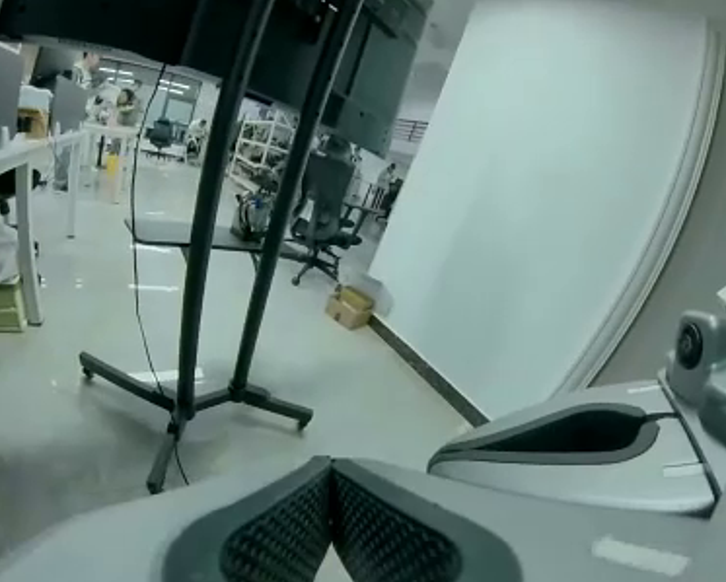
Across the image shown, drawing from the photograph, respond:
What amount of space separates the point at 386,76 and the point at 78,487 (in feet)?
5.028

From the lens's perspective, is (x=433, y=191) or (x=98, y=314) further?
(x=433, y=191)

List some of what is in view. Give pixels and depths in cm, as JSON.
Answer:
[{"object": "stand", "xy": [199, 265], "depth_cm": 59.5}]

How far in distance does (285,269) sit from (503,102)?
1989 millimetres

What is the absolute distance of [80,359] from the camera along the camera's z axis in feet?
2.301

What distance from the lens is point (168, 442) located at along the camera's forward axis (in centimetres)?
62.1

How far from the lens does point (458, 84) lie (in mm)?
1669

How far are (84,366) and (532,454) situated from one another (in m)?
1.183

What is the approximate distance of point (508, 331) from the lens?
140.2 cm

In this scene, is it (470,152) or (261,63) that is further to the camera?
(470,152)

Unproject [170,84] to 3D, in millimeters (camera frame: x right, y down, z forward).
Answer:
(-3148, -3647, 3887)

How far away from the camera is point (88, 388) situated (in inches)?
28.26

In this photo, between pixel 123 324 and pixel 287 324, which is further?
pixel 287 324

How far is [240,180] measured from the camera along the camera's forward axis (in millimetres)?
4645

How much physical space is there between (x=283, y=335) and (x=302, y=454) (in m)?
0.757

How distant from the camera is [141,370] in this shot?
0.909 metres

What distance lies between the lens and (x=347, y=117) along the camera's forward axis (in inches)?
32.60

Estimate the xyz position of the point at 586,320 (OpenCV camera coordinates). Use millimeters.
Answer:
(985, 109, 1150)
